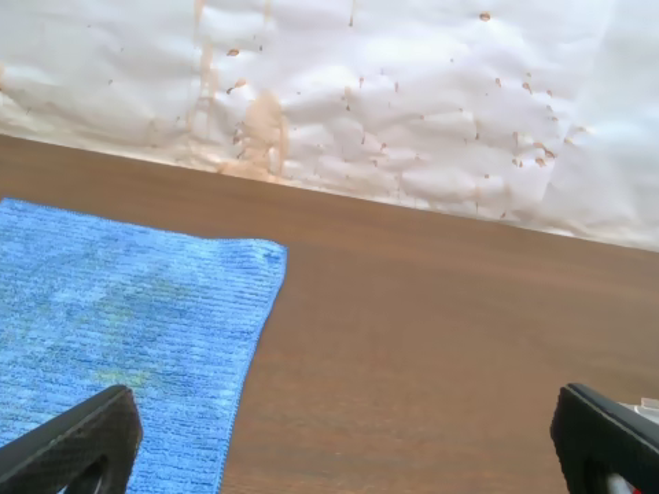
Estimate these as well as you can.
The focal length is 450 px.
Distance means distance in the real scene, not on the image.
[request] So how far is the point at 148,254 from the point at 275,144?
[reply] 25.2 centimetres
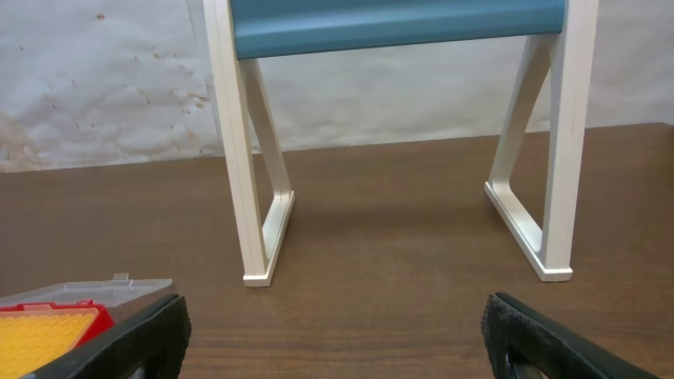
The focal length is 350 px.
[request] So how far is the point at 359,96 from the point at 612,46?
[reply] 42.4 centimetres
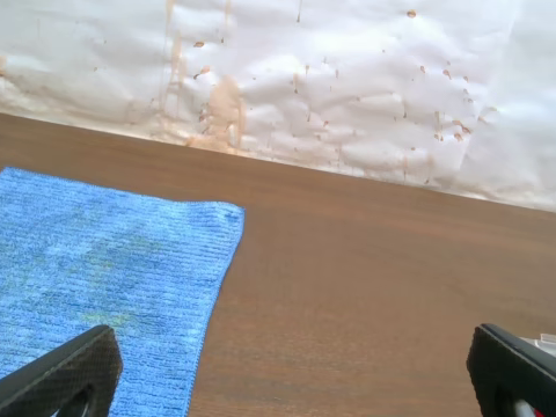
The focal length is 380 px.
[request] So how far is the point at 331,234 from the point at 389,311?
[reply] 12.7 centimetres
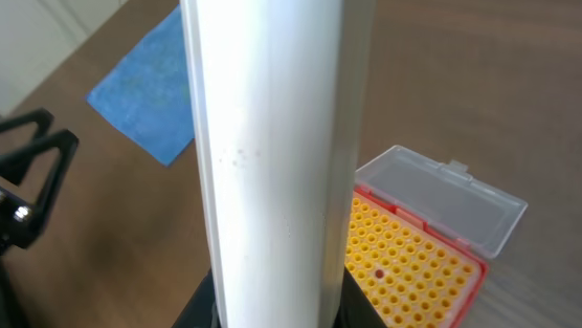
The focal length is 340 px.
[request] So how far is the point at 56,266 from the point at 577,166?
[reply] 59.0 centimetres
